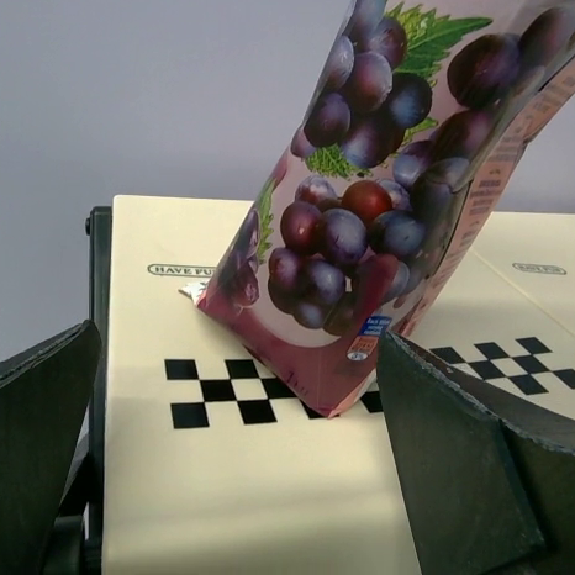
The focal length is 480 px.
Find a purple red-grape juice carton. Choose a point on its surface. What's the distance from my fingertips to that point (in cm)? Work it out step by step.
Where the fingertips would meet: pixel (236, 339), depth ≈ 14.9 cm
Purple red-grape juice carton: pixel (446, 75), depth ≈ 11.9 cm
Ahead = object depth − fingertip depth = 11.9 − 14.9 = -3.0 cm
Right of the fingertips ≈ 5.3 cm
Down from the fingertips ≈ -6.9 cm
Total distance = √(ahead² + right² + down²) = √((-3.0)² + 5.3² + (-6.9)²) = 9.2 cm
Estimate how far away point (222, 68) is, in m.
0.33
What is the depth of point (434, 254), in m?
0.14
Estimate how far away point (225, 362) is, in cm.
19.2
